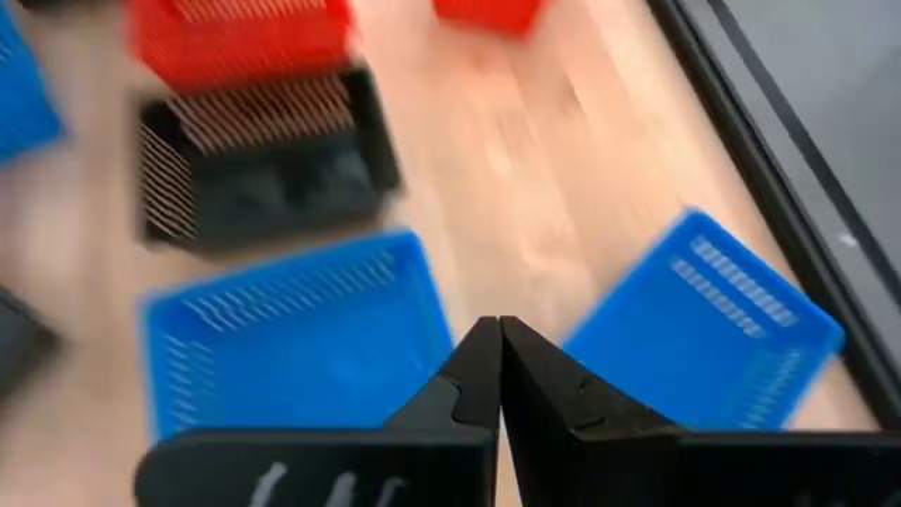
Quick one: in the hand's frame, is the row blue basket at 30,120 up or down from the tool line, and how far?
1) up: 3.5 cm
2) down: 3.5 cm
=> 1
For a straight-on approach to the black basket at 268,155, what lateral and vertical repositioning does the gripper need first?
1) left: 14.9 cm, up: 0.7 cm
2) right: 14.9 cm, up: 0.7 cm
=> 1
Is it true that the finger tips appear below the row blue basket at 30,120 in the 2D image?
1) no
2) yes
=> 2
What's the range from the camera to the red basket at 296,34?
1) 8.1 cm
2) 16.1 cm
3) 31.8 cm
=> 3
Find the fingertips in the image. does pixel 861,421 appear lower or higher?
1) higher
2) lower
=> 2
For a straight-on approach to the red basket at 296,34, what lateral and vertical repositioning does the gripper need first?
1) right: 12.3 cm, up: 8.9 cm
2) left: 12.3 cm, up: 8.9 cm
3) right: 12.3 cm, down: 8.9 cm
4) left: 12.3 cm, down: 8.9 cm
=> 2
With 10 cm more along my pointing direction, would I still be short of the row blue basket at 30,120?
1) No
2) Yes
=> 2
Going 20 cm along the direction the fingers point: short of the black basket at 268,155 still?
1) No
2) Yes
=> 2
